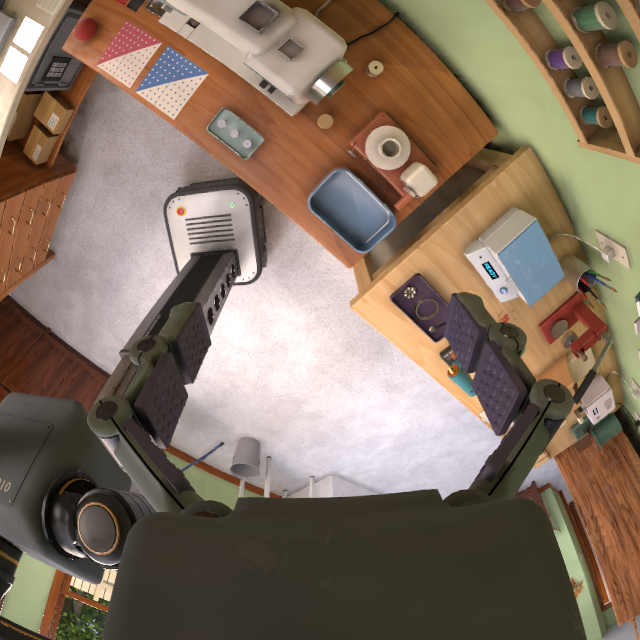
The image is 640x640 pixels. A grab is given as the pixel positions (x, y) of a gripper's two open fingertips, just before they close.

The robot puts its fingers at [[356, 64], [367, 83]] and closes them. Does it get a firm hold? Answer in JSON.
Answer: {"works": false, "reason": "slips"}

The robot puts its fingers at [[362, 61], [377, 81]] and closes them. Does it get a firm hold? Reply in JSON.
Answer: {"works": true}

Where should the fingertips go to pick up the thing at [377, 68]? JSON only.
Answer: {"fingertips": [[364, 62], [382, 77]]}

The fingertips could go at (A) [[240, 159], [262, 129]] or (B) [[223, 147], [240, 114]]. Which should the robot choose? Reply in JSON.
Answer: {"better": "B", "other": "off_balance"}

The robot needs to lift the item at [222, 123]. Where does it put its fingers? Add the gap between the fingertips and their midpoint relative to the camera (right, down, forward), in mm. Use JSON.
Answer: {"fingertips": [[223, 147], [247, 120]], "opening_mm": 87, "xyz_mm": [-196, -432, 663]}

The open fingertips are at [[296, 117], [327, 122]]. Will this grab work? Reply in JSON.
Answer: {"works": false, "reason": "finger_hits_object"}

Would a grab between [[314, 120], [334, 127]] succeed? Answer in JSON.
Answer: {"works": true}

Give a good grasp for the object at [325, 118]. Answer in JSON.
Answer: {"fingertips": [[319, 112], [332, 130]]}

